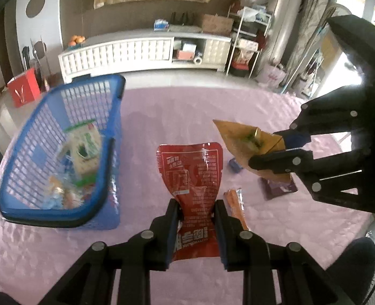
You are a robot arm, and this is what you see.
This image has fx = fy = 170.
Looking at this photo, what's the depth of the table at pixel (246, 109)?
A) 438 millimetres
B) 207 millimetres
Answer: A)
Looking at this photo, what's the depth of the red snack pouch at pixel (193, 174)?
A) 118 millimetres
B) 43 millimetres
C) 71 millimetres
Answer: A)
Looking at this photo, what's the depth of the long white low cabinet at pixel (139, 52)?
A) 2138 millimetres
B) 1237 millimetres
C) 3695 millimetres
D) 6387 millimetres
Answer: B)
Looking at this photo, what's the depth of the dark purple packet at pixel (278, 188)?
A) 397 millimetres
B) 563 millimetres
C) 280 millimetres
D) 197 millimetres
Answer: C)
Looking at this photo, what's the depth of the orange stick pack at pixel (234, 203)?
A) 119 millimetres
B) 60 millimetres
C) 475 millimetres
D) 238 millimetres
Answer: D)
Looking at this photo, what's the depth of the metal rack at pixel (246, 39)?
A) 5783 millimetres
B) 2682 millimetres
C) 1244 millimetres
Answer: C)
